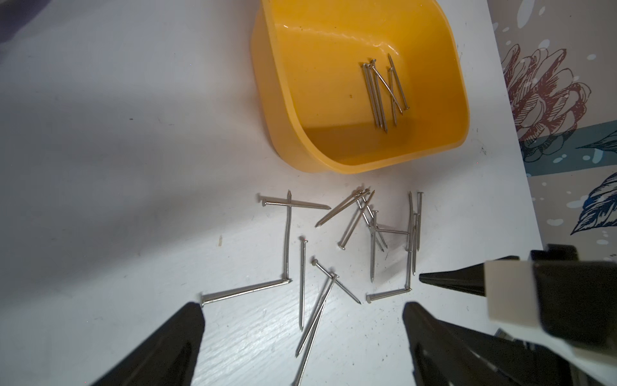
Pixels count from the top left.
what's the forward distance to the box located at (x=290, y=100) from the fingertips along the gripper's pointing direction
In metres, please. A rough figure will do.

0.08 metres

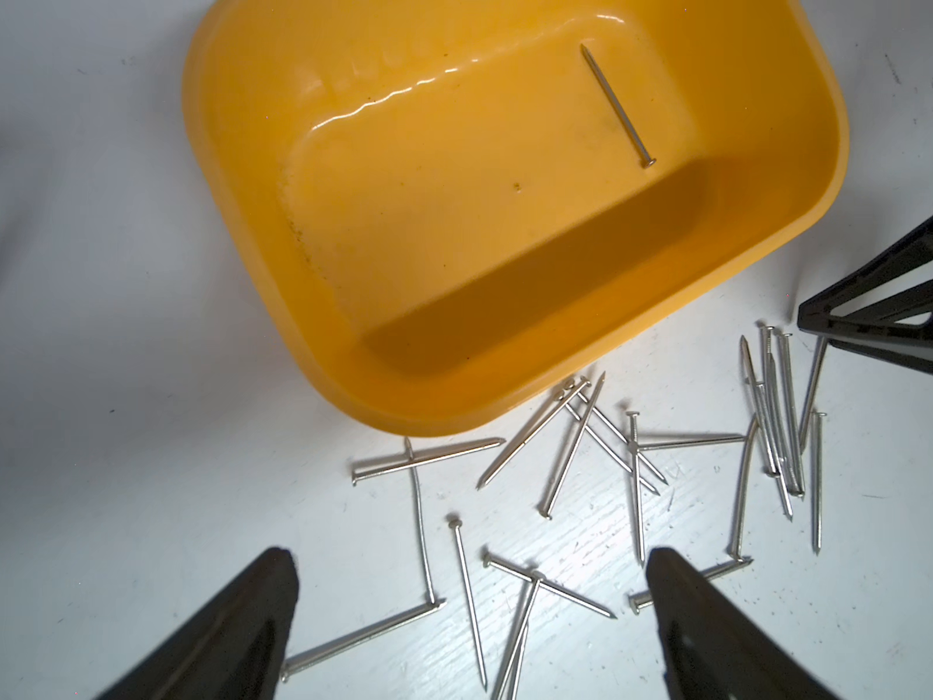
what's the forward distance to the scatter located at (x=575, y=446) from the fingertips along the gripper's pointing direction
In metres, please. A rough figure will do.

0.09 metres

